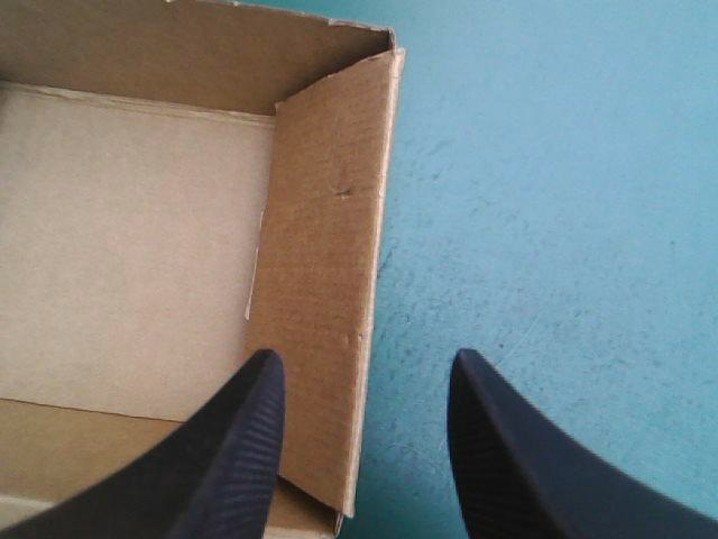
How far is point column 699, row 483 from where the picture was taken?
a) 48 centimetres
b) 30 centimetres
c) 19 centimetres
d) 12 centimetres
b
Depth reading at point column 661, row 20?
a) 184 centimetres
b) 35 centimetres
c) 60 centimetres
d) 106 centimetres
b
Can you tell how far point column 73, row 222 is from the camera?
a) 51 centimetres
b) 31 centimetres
b
